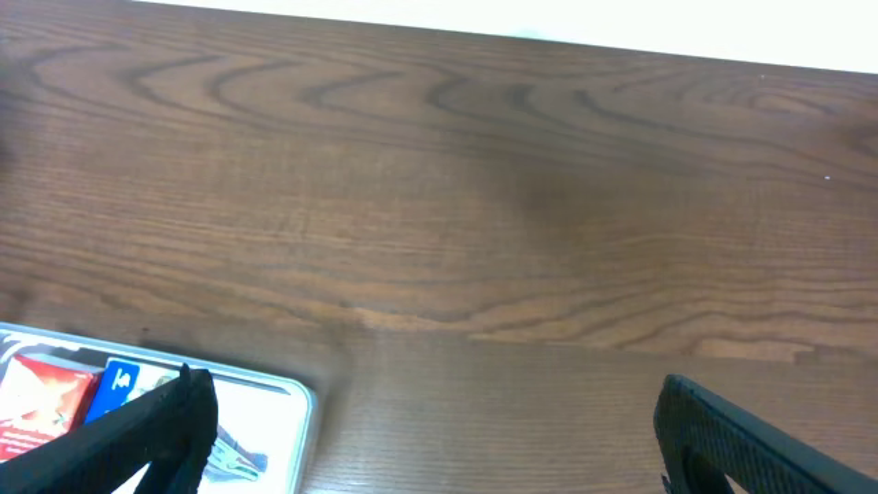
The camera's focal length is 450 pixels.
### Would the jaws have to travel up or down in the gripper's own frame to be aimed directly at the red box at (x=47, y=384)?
down

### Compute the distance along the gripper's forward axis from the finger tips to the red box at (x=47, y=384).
7.8 in

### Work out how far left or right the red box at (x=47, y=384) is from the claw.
12.2 in to the left

